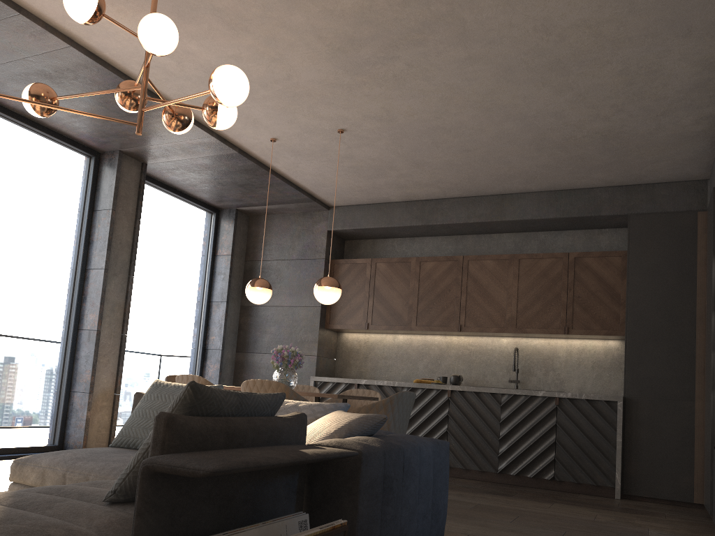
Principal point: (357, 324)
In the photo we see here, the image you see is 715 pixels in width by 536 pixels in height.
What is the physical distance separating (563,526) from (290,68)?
371 cm

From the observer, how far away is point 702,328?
568 cm

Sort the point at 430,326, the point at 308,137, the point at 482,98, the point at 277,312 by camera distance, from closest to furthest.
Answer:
the point at 482,98 → the point at 308,137 → the point at 430,326 → the point at 277,312

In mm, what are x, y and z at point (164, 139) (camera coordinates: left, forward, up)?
(1802, 5754, 1730)

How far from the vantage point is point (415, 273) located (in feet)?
23.5

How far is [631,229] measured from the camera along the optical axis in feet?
19.9

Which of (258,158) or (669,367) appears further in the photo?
(258,158)

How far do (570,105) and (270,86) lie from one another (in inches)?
89.1

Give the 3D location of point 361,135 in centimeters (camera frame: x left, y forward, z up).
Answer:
(-3, 545, 167)

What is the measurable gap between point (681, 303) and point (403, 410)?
303 cm

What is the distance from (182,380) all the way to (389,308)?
123 inches

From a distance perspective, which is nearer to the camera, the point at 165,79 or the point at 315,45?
the point at 315,45

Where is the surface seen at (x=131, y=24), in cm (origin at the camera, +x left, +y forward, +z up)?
(147, 401, 195)

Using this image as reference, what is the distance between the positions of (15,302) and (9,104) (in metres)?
1.70

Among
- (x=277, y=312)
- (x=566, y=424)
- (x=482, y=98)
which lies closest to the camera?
(x=482, y=98)

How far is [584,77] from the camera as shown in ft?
13.9

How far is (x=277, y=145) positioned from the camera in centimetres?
583

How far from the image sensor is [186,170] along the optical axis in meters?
6.56

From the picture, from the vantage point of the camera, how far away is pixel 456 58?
4124 mm

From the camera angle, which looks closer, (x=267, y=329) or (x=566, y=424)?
(x=566, y=424)

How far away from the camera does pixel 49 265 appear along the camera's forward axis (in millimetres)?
5775

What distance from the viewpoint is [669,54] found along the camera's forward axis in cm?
389

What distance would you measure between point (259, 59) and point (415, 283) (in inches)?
134
